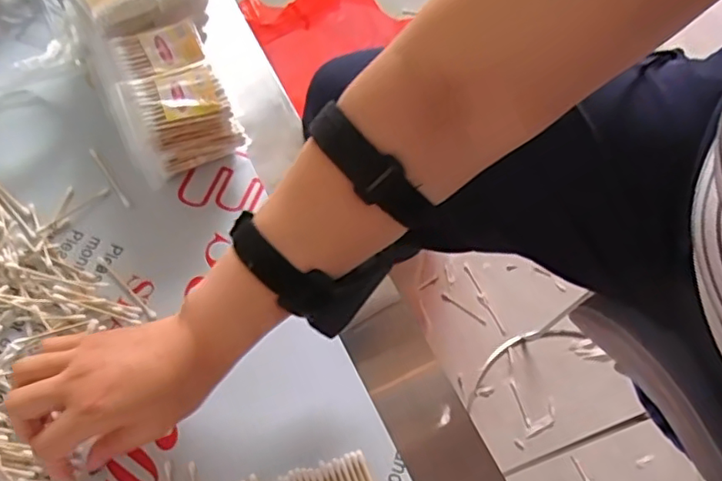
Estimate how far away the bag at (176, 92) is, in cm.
51.3
